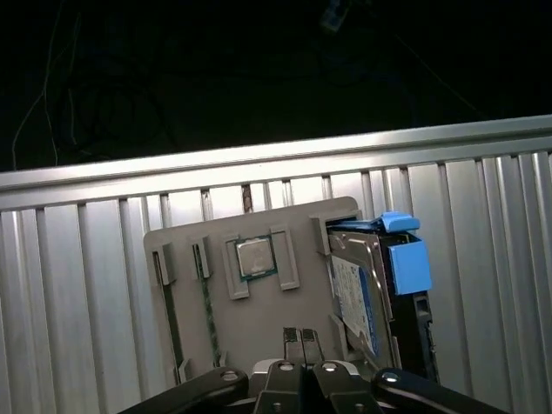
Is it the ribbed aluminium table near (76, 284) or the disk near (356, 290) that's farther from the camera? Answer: ribbed aluminium table
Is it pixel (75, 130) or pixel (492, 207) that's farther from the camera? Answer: pixel (75, 130)
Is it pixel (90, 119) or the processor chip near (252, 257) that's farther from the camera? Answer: pixel (90, 119)
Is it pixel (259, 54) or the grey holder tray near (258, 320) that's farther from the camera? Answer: pixel (259, 54)
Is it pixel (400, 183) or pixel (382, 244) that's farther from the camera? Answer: pixel (400, 183)
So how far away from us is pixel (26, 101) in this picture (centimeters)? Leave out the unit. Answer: 112.5
